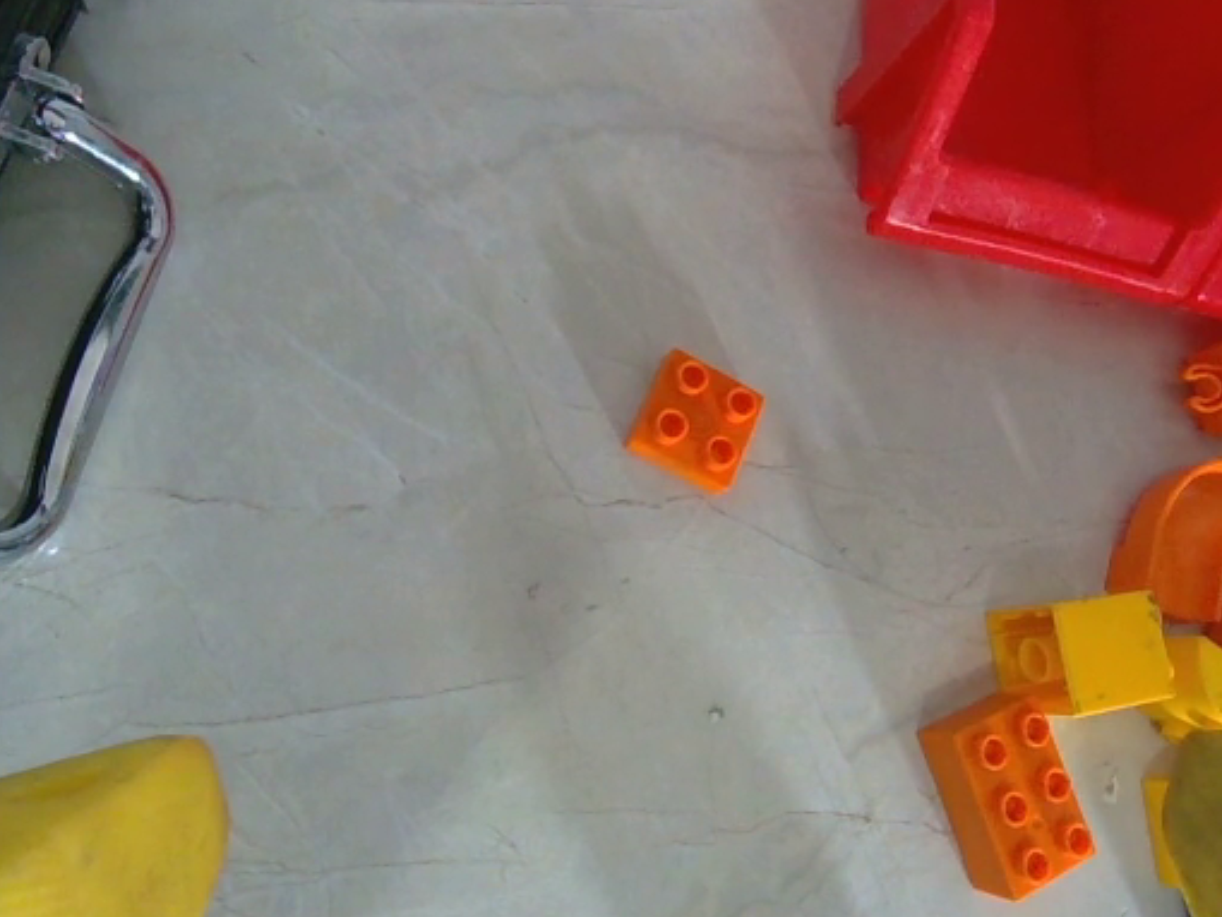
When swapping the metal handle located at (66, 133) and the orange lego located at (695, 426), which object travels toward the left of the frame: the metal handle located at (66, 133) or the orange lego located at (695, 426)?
the orange lego
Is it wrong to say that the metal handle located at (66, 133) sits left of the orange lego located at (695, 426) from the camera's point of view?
no
